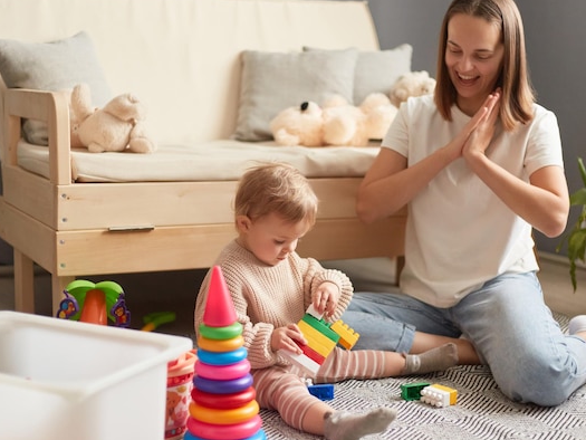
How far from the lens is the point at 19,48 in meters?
2.19

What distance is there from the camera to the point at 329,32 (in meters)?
2.82

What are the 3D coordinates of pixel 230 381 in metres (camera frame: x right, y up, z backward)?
(-0.10, -0.25, -1.30)

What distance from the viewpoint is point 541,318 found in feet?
5.48

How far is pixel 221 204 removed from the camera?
1954 millimetres

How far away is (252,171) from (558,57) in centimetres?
186

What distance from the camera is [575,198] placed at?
2.23 metres

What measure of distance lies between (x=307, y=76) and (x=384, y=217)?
75cm

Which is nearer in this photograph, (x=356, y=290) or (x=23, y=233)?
(x=23, y=233)

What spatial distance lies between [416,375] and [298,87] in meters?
1.13

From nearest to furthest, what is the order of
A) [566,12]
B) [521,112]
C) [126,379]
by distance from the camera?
[126,379] < [521,112] < [566,12]

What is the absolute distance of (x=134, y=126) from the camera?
78.6 inches

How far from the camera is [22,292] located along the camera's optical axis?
211 cm

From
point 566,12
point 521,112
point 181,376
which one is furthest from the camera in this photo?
point 566,12

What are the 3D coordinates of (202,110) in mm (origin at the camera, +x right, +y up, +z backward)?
(-279, 340, -2601)

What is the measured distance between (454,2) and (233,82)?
3.35 feet

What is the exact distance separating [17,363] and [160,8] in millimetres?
1518

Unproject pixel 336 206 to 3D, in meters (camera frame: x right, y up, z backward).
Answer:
(0.11, 0.03, -2.10)

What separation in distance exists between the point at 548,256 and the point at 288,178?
5.93ft

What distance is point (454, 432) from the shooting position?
1.46 meters

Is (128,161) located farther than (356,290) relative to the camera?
No

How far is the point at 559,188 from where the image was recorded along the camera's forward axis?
1728mm

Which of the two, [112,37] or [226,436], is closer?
[226,436]
